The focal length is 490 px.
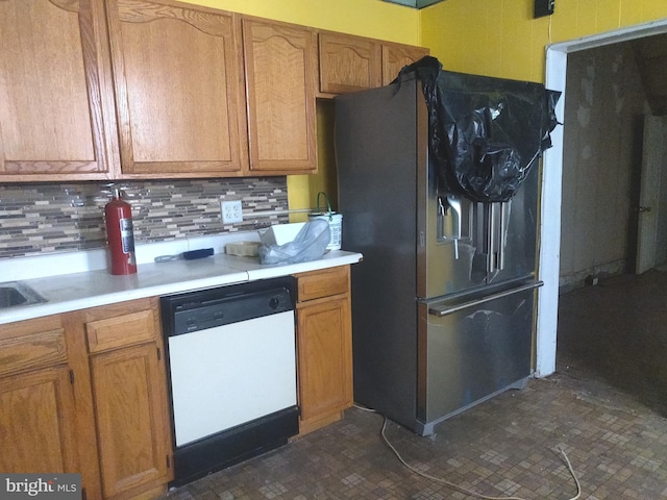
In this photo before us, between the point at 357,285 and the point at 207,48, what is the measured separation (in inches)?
52.4

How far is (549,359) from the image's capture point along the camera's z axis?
9.55 ft

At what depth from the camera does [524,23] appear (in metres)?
2.65

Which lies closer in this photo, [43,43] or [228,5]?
[43,43]

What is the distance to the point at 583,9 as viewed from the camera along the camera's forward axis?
2.39 m

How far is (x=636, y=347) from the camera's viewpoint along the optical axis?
3.33 meters

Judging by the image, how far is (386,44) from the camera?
9.07ft

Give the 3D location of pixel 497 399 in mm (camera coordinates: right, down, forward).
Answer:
(895, 816, 2672)

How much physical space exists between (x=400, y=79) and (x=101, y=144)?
4.18ft

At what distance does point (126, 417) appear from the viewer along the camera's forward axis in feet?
5.90

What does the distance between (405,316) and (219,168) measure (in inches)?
43.5

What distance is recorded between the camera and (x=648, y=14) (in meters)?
2.18

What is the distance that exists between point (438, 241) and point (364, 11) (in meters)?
1.63

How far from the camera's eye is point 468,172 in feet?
6.99

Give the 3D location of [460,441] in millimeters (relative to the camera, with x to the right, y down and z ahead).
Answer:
(588, 888, 2275)

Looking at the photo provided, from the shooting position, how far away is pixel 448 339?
7.63ft

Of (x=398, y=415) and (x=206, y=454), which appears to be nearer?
(x=206, y=454)

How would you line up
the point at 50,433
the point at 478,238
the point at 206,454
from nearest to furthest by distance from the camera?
1. the point at 50,433
2. the point at 206,454
3. the point at 478,238

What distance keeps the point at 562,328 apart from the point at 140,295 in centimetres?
321

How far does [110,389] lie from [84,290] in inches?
14.5

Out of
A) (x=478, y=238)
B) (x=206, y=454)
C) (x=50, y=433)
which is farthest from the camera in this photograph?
(x=478, y=238)

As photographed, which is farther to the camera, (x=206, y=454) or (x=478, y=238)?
(x=478, y=238)

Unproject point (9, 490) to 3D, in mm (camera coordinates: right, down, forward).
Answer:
(-1055, 783, 1598)
